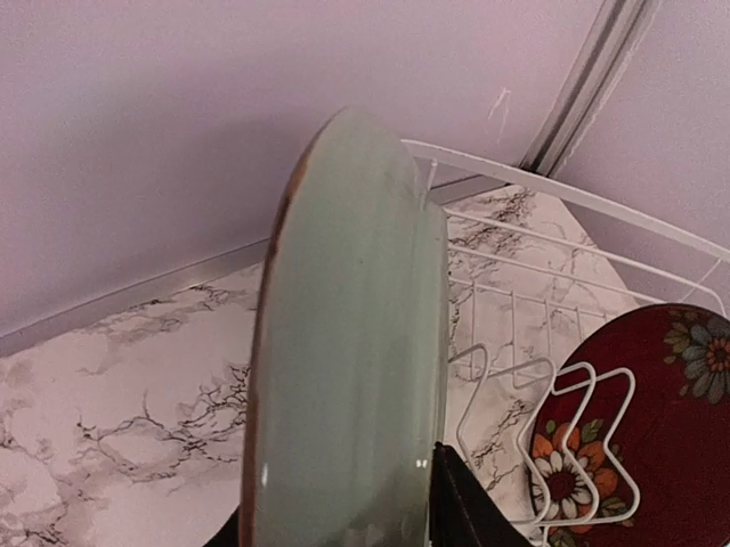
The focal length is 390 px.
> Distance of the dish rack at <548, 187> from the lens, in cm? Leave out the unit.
20.2
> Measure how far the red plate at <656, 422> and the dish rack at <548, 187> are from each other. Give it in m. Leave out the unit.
0.145
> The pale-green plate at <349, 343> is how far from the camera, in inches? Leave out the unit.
2.6
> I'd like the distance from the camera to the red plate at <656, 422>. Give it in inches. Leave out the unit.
6.1
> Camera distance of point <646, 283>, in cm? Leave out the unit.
32.0
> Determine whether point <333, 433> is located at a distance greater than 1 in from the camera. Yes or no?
Yes.
